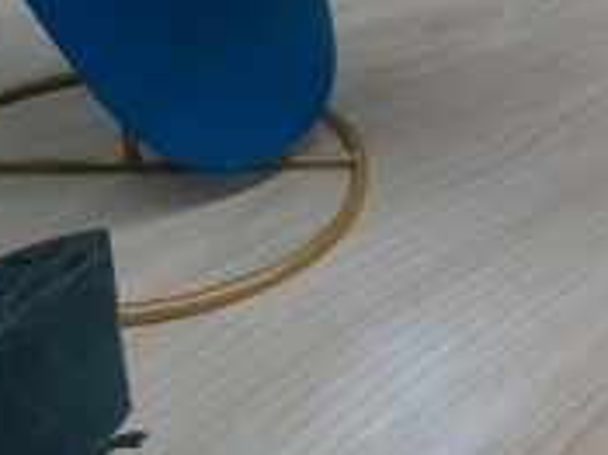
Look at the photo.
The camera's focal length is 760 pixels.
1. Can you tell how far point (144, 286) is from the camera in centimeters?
22.1cm
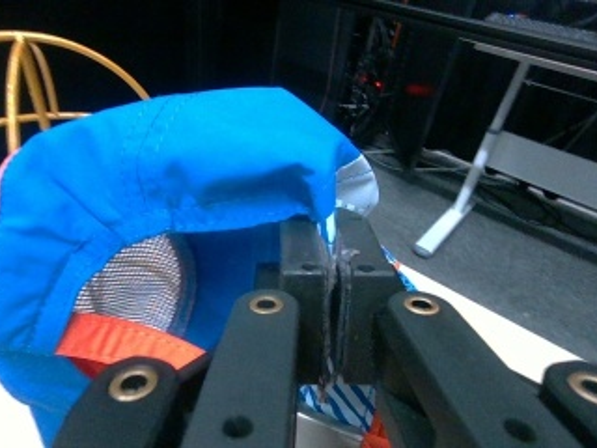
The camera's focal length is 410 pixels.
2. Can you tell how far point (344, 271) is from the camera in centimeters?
8.3cm
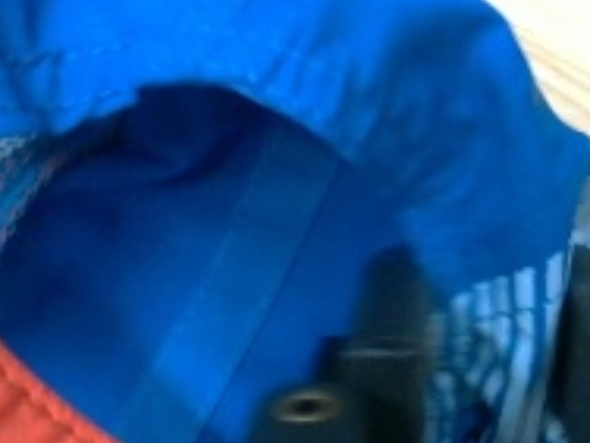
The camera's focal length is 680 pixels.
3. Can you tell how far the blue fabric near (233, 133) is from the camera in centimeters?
11.8cm
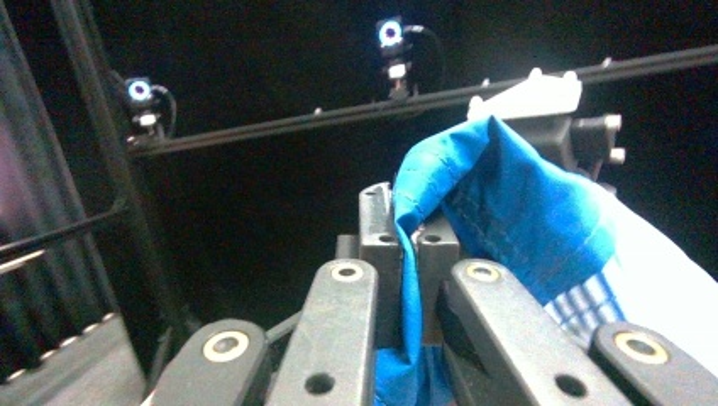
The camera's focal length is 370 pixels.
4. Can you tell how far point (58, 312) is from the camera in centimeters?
201.6cm
